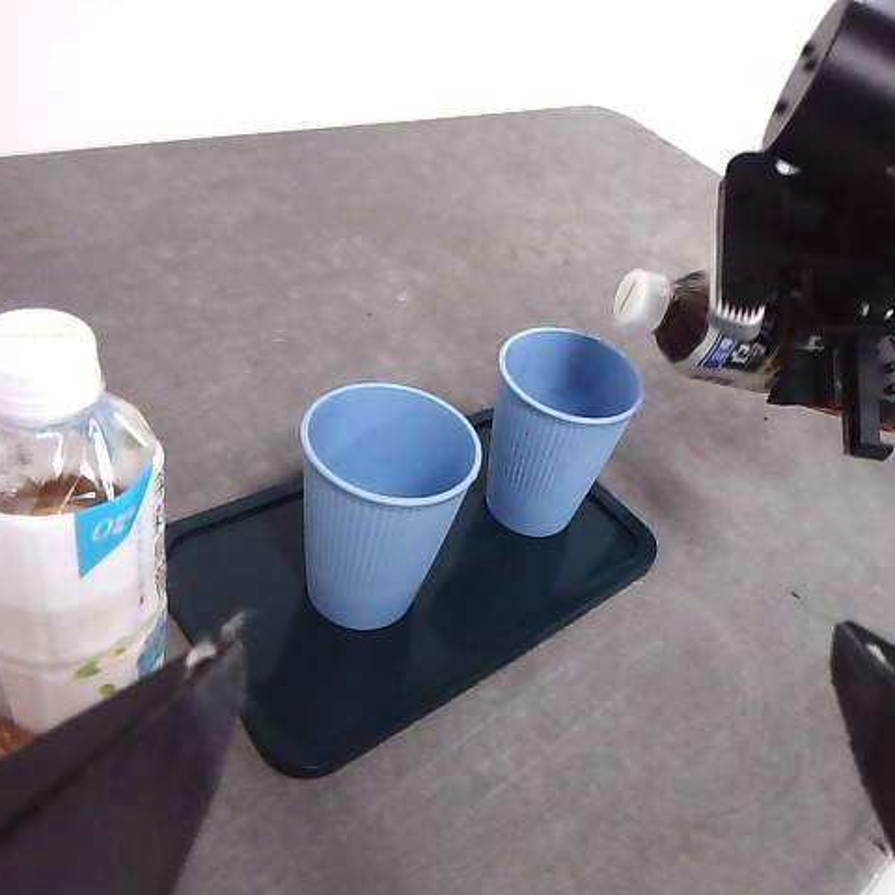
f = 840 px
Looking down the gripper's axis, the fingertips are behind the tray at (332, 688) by 23.9 centimeters.
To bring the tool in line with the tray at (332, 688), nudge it left.
